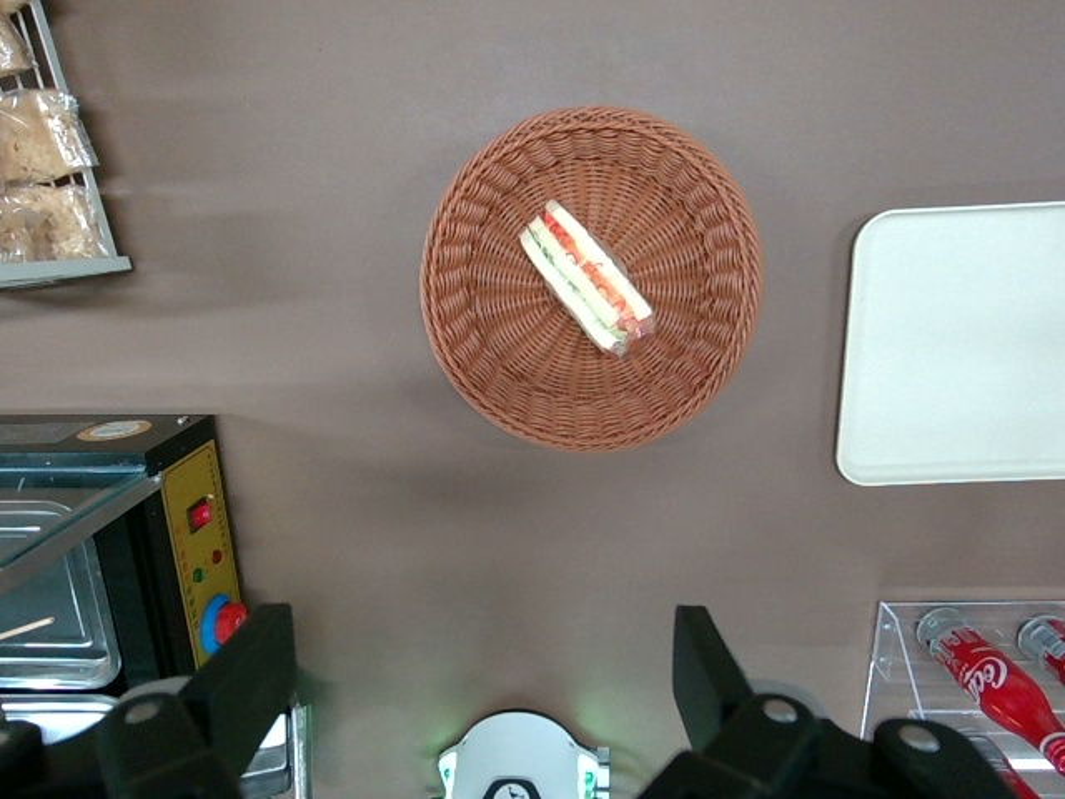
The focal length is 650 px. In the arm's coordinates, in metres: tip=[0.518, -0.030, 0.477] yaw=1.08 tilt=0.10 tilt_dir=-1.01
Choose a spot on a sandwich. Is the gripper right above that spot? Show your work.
Sandwich: pixel (586, 277)
Spot straight below the gripper: (545, 340)
Gap right in the image ≈ 0.036 m
Gap up in the image ≈ 0.065 m
Image right, in the arm's axes = (cos(yaw), sin(yaw)) = (cos(1.08), sin(1.08)) = (0.471, 0.882)
Image up, in the arm's axes = (-sin(yaw), cos(yaw)) = (-0.882, 0.471)
Move = gap right · image right + gap up · image up = 0.036 · (0.471, 0.882) + 0.065 · (-0.882, 0.471) = (-0.040, 0.062) m
New position = tip + move = (0.518, -0.030) + (-0.040, 0.062) = (0.478, 0.032) m
Distance to move = √((-0.040)² + 0.062²) = 0.074 m
Lined up (within 0.02 m)? 0.074 ≥ 0.02, so no
